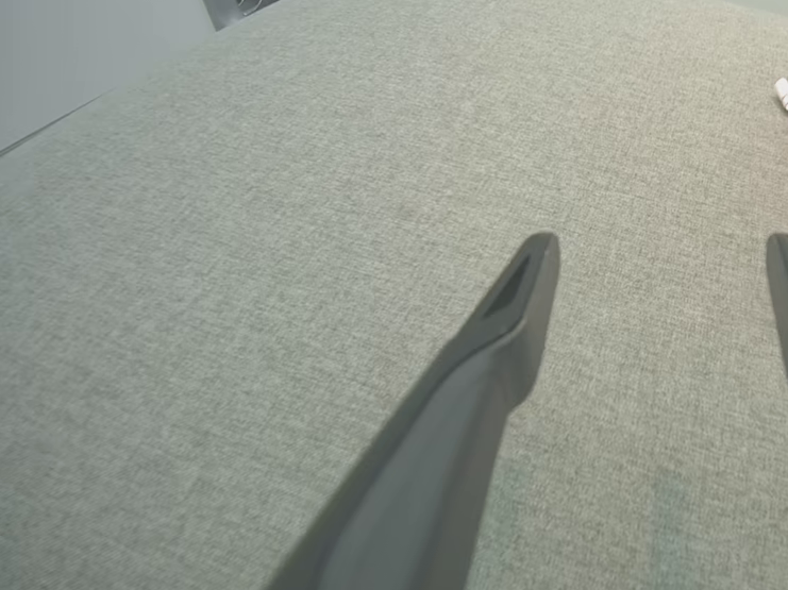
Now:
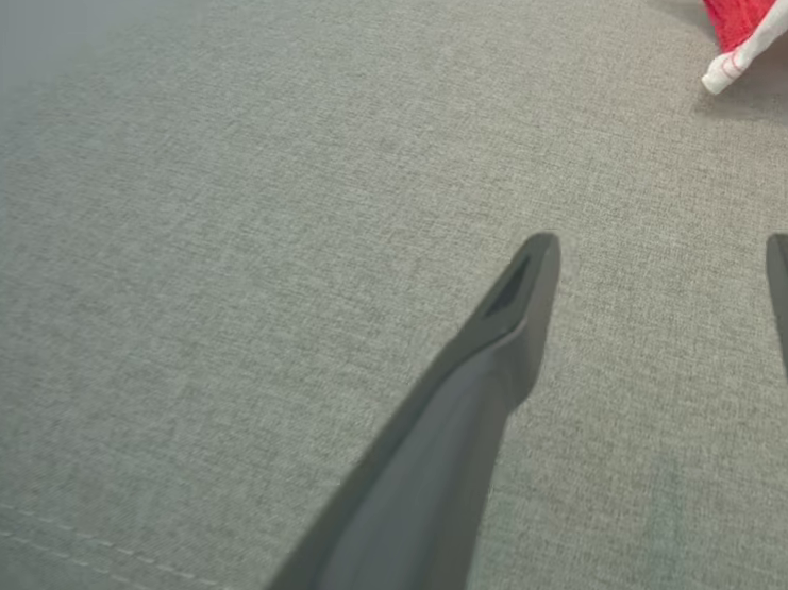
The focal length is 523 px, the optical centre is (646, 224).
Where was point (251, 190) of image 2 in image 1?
[267, 262]
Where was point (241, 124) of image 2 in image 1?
[260, 190]
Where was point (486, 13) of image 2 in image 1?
[507, 64]
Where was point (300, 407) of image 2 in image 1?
[310, 504]
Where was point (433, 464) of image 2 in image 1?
on the gripper
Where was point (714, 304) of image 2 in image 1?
[741, 387]
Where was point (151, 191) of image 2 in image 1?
[167, 263]
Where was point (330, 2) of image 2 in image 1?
[351, 55]
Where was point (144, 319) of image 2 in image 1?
[155, 404]
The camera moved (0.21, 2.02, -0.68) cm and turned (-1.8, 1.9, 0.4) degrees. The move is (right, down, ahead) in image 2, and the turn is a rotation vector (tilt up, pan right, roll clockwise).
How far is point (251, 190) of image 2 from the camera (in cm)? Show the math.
Same point in image 1: (267, 262)
Lens distortion: too large to triangulate
Depth ≈ 17.7 cm
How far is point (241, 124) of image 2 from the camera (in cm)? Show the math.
Same point in image 1: (260, 190)
Lens distortion: too large to triangulate
Depth ≈ 19.5 cm
